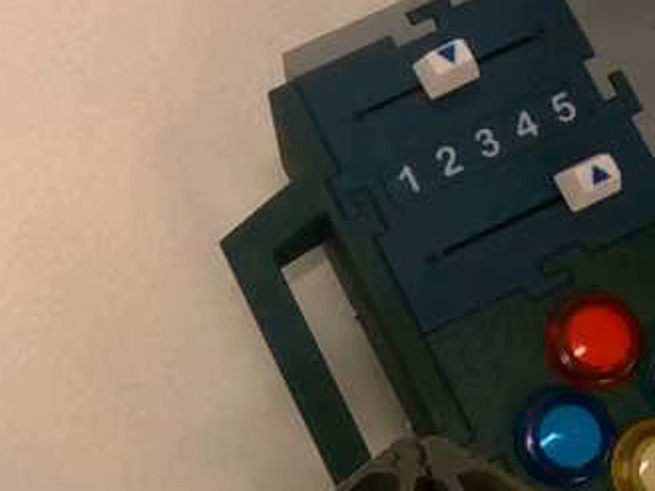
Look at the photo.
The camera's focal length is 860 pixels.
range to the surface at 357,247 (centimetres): 29.1
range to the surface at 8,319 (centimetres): 37.5
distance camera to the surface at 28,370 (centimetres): 37.0
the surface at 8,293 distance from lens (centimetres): 37.8
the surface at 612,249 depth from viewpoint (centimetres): 29.0
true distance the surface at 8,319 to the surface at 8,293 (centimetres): 1.1
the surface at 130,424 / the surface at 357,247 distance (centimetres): 14.0
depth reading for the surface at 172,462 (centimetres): 35.9
